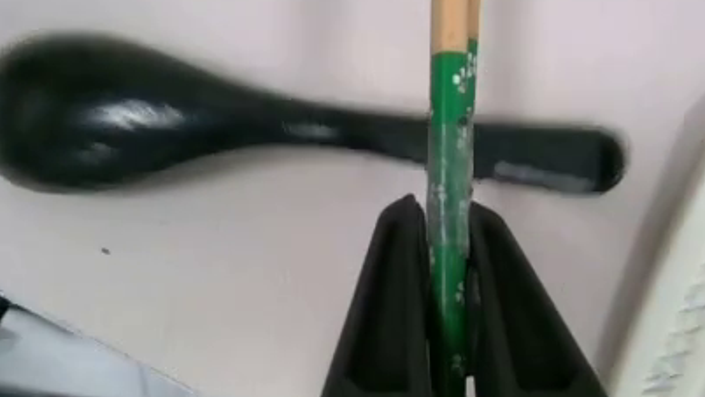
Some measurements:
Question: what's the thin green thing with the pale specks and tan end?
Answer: it looks like a pair of chopsticks held together in the gripper.

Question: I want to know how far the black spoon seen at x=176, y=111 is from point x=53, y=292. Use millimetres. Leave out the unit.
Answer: 64

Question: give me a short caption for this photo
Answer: a gripper holds green and tan chopsticks above a black spoon on a pale surface.

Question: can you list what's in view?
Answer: there's a black spoon, green and tan chopsticks, dark gripper fingers, a pale surface, and part of a white textured object at the right edge.

